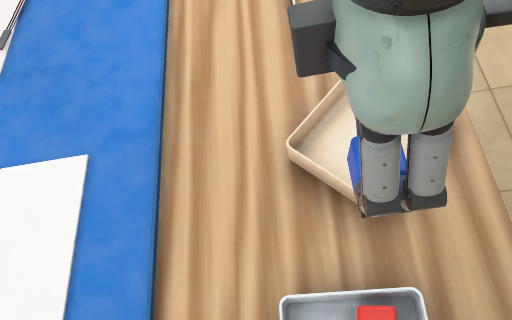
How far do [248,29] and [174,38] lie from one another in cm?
11.8

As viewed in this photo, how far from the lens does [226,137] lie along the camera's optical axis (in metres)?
0.513

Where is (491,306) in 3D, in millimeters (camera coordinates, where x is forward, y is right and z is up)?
(370, 220, -137)

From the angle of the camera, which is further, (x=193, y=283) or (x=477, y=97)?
(x=477, y=97)

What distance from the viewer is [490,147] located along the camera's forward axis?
4.038ft

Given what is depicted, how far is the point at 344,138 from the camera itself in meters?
0.477

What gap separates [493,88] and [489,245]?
1133 mm

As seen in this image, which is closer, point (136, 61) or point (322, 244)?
point (322, 244)

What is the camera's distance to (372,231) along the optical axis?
423mm

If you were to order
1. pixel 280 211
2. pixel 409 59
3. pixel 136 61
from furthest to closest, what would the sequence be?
pixel 136 61 > pixel 280 211 > pixel 409 59

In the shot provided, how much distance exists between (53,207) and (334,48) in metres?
0.452

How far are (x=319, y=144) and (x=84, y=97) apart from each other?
0.353m

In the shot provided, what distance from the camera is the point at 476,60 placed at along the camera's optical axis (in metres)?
1.386

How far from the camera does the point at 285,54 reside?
1.838ft

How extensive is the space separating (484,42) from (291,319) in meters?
1.410

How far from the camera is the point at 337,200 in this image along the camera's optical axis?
0.446 metres

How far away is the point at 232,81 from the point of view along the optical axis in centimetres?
55.5

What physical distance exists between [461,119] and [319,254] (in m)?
0.232

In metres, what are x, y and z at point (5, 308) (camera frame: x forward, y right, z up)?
(0.446, -0.282, -0.167)

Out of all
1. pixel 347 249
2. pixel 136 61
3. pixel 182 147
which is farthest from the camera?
pixel 136 61

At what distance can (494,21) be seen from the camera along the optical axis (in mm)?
162

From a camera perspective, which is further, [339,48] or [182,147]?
[182,147]

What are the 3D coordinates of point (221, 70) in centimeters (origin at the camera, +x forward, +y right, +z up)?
(56.8, -5.0, 12.9)
